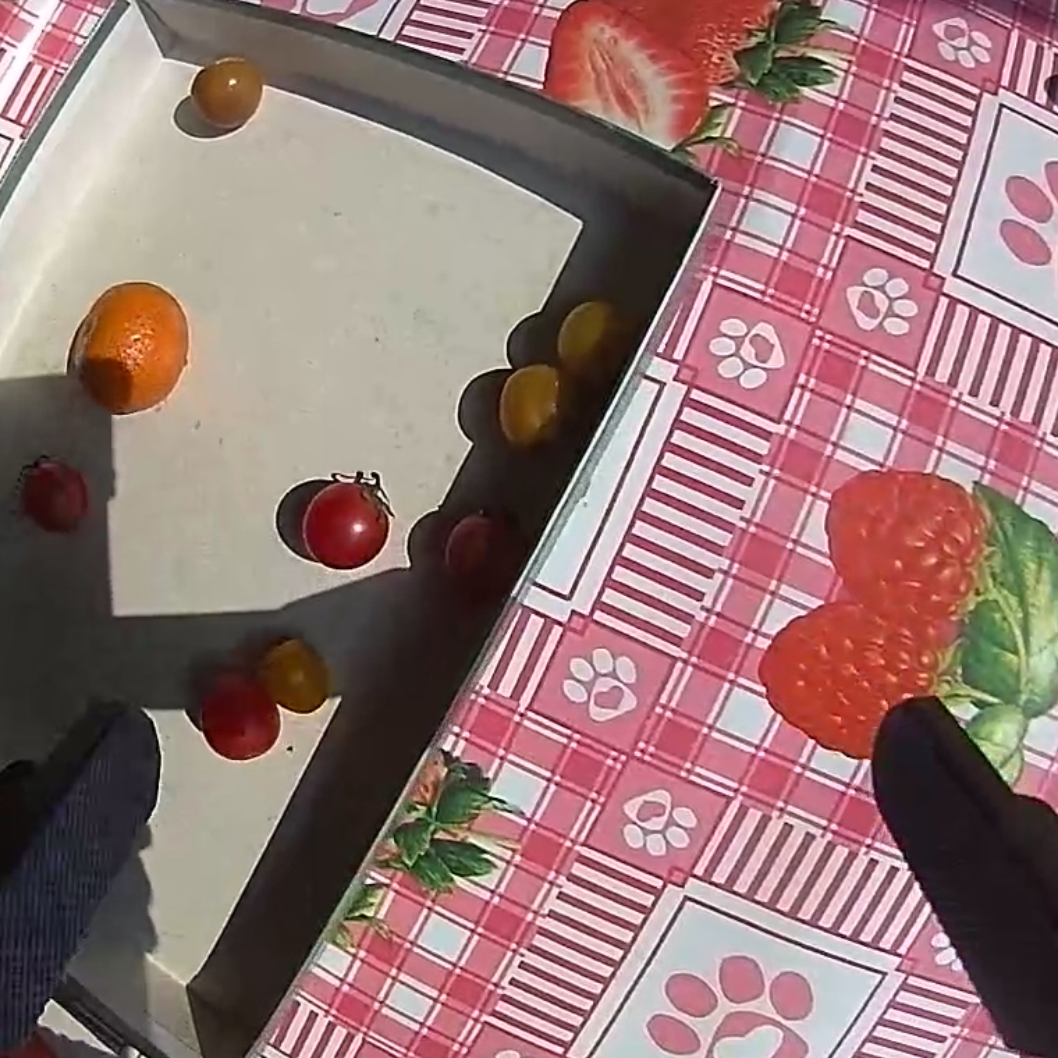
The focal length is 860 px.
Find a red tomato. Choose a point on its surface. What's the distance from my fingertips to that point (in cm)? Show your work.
Where the fingertips would meet: pixel (520, 698), depth ≈ 12.9 cm
Red tomato: pixel (344, 526), depth ≈ 21.6 cm
Ahead = object depth - fingertip depth = 21.6 - 12.9 = 8.7 cm
Right of the fingertips ≈ -4.4 cm
Down from the fingertips ≈ -2.0 cm
Distance = sqrt(ahead^2 + right^2 + down^2) = sqrt(8.7^2 + (-4.4)^2 + (-2.0)^2) = 10.0 cm
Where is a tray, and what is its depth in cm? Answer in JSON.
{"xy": [407, 219], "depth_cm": 24.1}
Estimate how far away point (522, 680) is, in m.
0.223
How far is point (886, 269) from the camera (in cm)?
21.5
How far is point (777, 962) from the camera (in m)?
0.199
